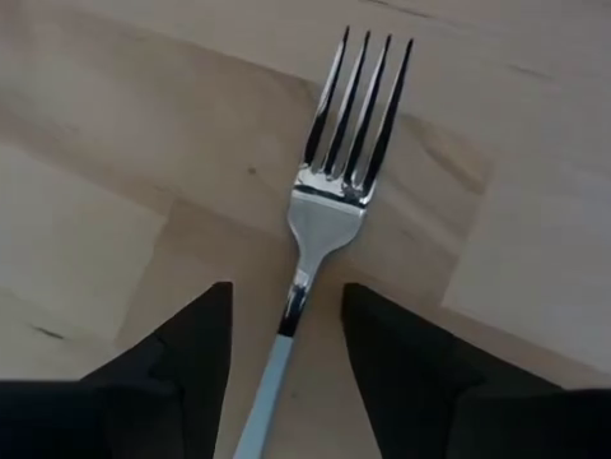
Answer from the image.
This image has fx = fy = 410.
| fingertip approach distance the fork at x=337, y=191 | 1.2 centimetres. |
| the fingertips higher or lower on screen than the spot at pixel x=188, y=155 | Lower. |
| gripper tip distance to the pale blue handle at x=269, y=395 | 2.5 centimetres. |
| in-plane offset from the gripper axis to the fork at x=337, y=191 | Right 1.1 centimetres, up 2.8 centimetres. |
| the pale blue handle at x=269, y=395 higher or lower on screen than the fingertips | Lower. |
